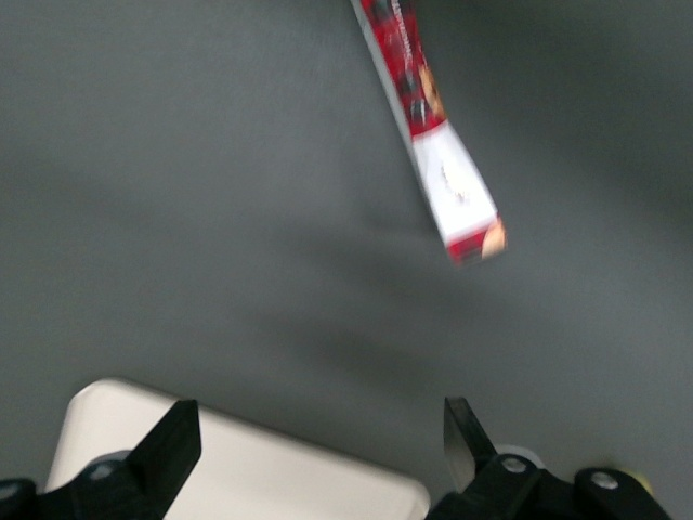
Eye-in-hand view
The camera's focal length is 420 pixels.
Please estimate how far pixel <129, 67> lies from the tray located at <218, 466>. Answer in centimeters. Reply in plain English. Answer "n/a" if you can't see it.
Answer:
Measured point to point, pixel <129, 67> and the tray located at <218, 466> are 39.0 centimetres apart.
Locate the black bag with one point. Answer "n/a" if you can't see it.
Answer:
n/a
Can the camera see the red cookie box right now? True or false?
Answer:
true
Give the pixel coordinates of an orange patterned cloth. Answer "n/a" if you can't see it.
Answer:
n/a
How much distance separates the camera from pixel <486, 275> (centimeters)? Reply in plain English.
Answer:
Pixel <486, 275> sits 39.9 centimetres from the camera.
